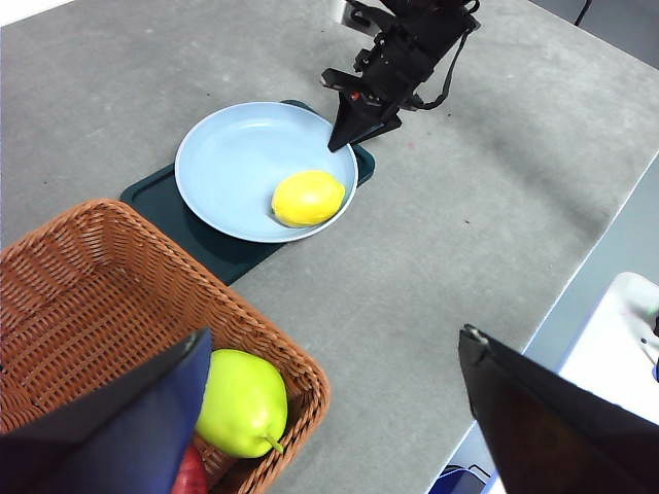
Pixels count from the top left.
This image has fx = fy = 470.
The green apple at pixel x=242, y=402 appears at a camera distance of 33 centimeters.
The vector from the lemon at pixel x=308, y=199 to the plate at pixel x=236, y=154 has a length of 14 centimeters.
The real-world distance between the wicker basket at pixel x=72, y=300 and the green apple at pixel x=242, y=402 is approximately 22 centimeters.
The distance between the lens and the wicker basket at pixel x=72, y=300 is 44 centimeters.
